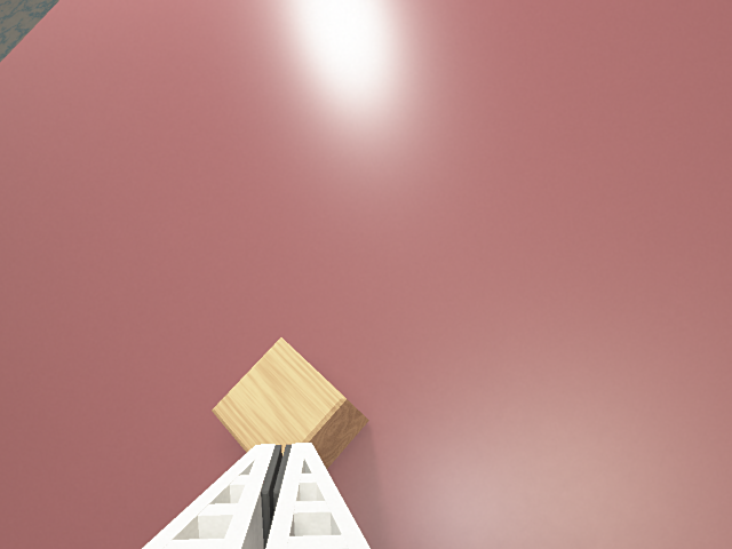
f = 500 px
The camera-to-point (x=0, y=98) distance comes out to 41.3 cm.
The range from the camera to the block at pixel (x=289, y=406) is 18.3 cm.
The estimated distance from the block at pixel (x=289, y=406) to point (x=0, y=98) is 41.3 cm.
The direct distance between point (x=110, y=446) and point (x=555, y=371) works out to 20.7 cm.
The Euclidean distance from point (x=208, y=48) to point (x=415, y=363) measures 29.6 cm.
